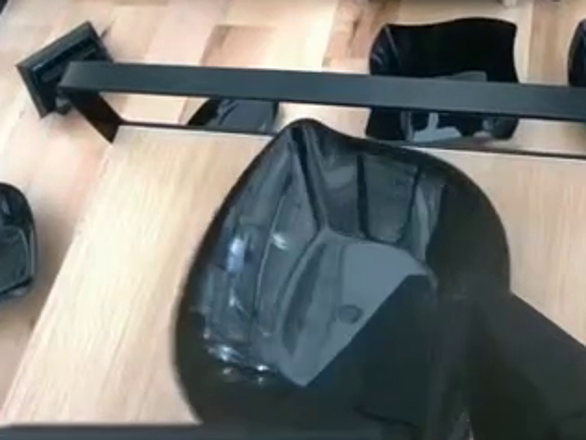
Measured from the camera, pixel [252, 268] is 16.0 cm away.
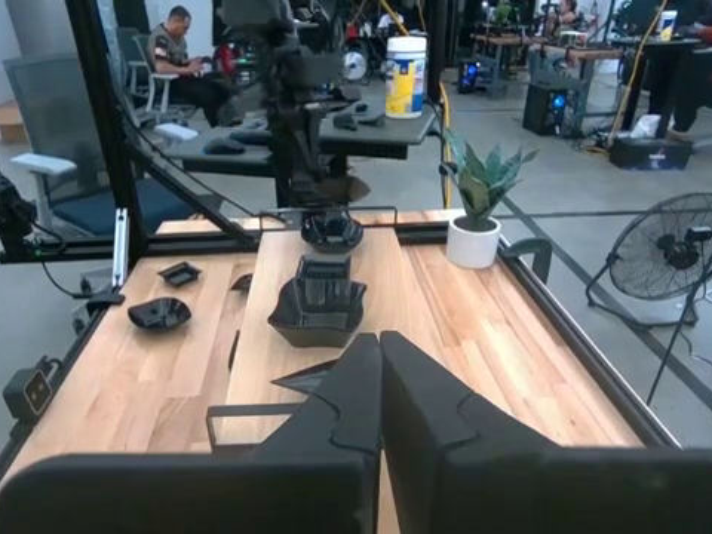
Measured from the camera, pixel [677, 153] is 404.9 cm away.
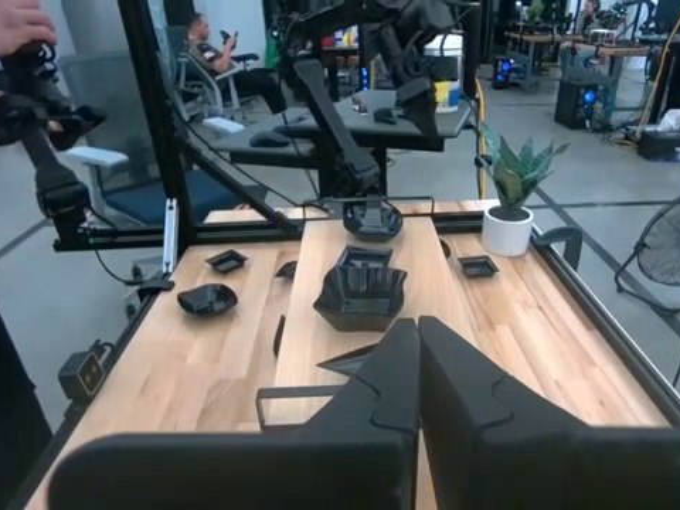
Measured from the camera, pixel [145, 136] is 204.8 cm away.
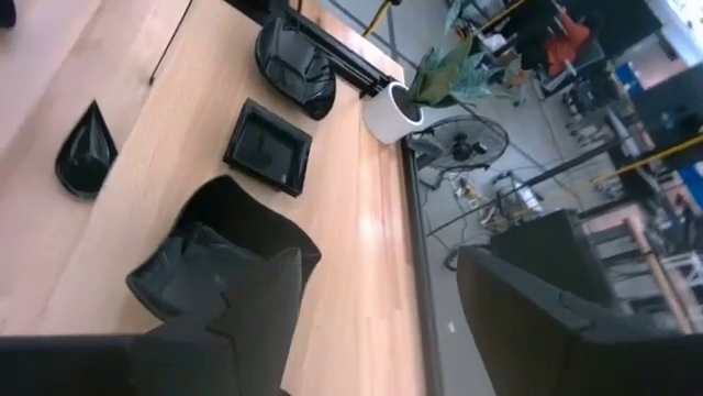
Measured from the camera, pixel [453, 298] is 212.1 cm away.
